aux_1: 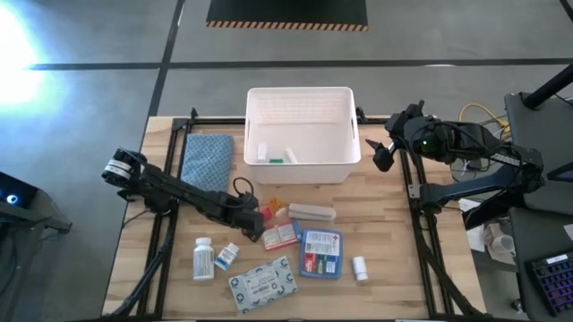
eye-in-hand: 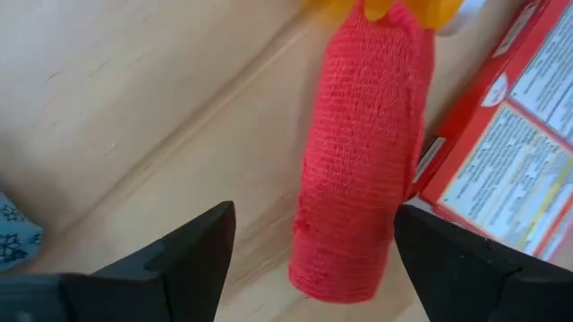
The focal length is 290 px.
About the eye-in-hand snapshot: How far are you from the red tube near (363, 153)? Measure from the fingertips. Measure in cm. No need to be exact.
3 cm
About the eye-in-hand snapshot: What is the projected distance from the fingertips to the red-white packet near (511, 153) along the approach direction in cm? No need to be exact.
3 cm
